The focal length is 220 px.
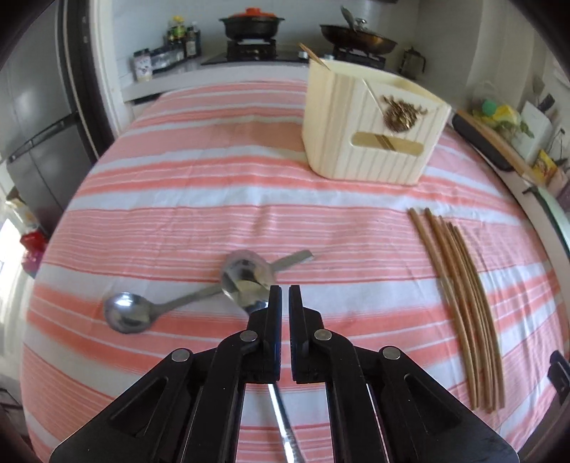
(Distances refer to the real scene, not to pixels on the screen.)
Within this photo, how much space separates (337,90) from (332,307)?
19.2 cm

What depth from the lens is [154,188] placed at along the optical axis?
0.224 m

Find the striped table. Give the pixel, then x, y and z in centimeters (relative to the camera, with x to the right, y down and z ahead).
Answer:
[213, 199], at (-7.2, -3.8, 21.8)

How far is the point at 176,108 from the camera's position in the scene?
1.268ft

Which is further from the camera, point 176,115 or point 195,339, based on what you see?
point 176,115

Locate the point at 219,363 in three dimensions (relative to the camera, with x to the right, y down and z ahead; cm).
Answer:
(-2.1, 4.2, 6.1)

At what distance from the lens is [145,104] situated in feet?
1.661

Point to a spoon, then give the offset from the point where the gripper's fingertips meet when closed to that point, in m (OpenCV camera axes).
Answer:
[246,276], offset (-0.027, -0.005, 0.028)

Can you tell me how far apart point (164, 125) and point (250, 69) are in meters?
0.317

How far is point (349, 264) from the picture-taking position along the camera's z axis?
0.183 metres

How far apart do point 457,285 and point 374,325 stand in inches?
4.41

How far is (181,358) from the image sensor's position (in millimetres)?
62

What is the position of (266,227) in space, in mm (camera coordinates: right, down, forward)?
(-16, -8, 202)

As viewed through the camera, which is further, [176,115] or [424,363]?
[176,115]

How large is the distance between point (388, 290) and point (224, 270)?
136mm

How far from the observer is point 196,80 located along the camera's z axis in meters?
0.475

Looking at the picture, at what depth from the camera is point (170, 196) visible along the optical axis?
218mm

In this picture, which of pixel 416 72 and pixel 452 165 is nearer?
pixel 452 165

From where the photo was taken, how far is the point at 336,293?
0.546ft
